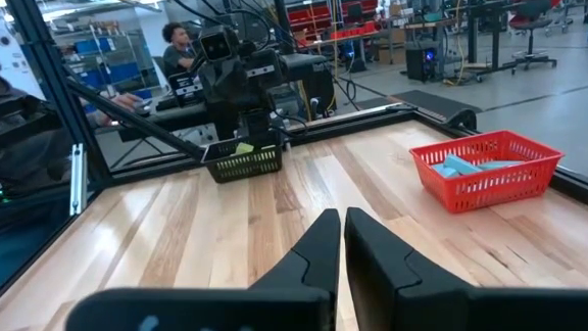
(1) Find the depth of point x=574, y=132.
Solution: Its depth is about 2364 millimeters.
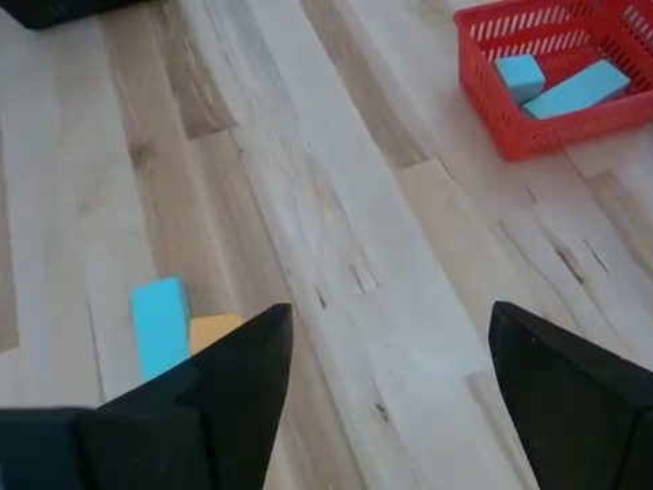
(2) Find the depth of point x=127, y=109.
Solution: Its depth is about 355 millimeters.
